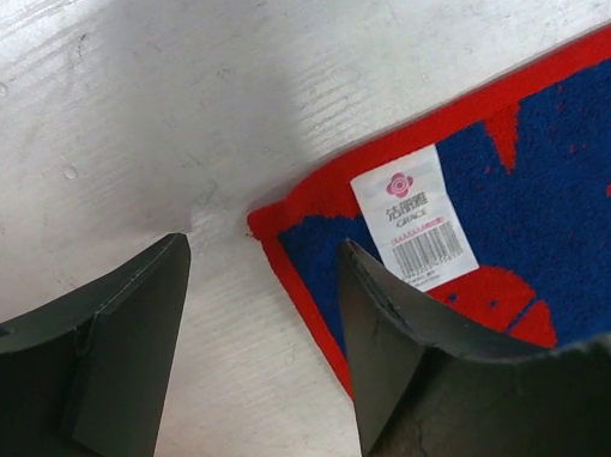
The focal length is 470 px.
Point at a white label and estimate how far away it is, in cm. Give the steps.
Location: (411, 218)
Edges: (373, 239), (453, 208)
Apparent size = sqrt((453 - 373)**2 + (239 - 208)**2) = 86 px
Real size ~ 3.1 cm
Distance from the camera = focal length * real size / apparent size = 470 * 3.1 / 86 = 16.9 cm
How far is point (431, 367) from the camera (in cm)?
5.9
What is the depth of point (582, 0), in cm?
14.1
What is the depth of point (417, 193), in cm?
16.5
